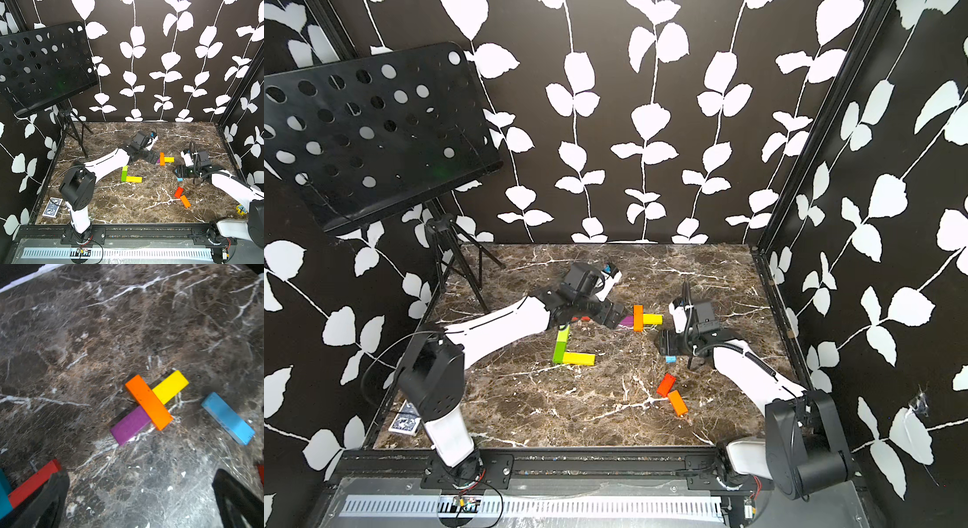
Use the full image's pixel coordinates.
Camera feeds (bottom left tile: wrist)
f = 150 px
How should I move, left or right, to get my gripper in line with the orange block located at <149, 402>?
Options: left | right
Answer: right
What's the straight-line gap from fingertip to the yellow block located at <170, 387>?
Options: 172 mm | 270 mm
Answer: 172 mm
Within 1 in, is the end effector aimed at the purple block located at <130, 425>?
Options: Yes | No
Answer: No
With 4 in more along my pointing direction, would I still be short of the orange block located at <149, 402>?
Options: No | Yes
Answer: Yes
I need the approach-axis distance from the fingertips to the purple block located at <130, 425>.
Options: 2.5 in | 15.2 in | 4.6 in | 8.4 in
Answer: 4.6 in
